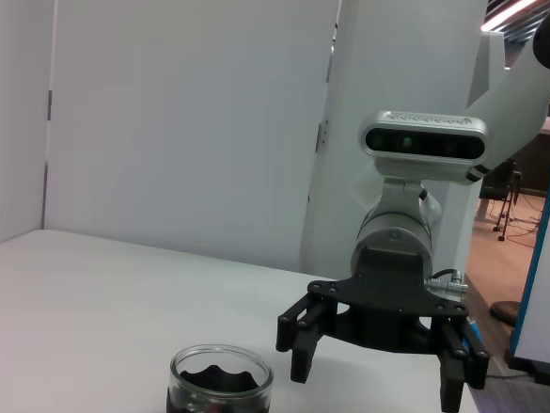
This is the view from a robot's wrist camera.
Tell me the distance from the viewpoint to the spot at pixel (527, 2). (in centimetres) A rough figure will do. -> 369 centimetres
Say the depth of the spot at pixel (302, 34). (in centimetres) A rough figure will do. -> 82 centimetres
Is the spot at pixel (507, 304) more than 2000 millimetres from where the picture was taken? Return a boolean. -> true
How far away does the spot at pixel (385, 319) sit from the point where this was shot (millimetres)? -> 352 millimetres
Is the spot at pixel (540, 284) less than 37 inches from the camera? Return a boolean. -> false
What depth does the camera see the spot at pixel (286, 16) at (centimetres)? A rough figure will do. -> 81 centimetres
